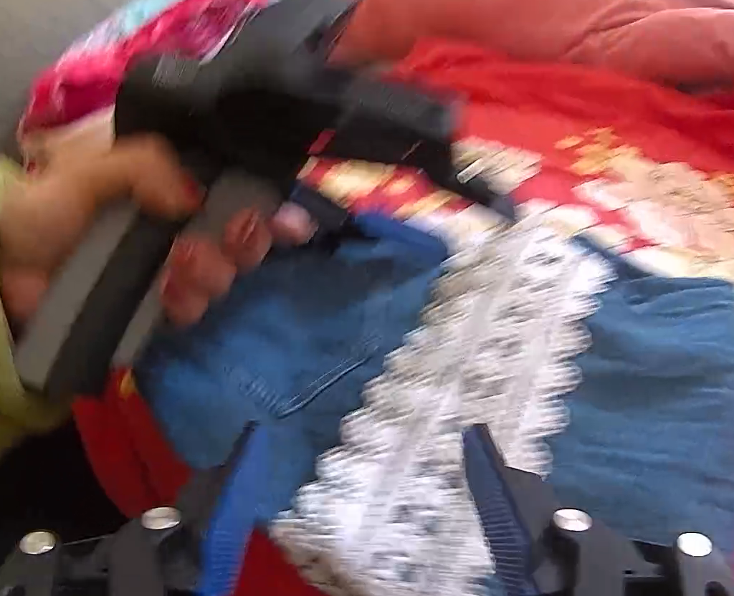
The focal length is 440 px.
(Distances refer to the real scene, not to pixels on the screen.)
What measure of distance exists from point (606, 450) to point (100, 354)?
192mm

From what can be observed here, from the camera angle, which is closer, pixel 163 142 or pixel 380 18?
pixel 163 142

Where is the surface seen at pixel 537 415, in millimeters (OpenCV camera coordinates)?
(66, 45, 157)

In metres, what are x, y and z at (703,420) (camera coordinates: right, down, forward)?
(0.144, 0.049, 0.142)

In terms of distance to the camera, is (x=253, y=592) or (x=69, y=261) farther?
(x=253, y=592)

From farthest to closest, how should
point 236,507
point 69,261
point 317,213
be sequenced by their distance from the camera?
point 317,213 > point 69,261 > point 236,507

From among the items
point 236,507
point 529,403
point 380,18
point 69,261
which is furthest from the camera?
point 380,18

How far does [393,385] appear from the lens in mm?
177

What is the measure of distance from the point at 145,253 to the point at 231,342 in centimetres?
7.4

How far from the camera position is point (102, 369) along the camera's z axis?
0.442 feet

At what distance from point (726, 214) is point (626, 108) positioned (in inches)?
8.73

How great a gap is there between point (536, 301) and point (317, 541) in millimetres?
139

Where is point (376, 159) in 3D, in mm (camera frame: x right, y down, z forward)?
(4, -55, 170)

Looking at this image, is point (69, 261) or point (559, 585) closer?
point (559, 585)

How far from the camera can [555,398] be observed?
0.533 feet

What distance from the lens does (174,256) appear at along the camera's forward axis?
150 millimetres

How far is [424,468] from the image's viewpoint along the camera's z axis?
0.15 metres

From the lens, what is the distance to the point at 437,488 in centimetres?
14.2

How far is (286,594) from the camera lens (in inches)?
6.04

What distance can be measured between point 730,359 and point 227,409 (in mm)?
240

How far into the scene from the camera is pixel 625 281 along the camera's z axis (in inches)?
8.11

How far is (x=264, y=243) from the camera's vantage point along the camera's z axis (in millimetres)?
171

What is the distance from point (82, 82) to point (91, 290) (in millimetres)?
615
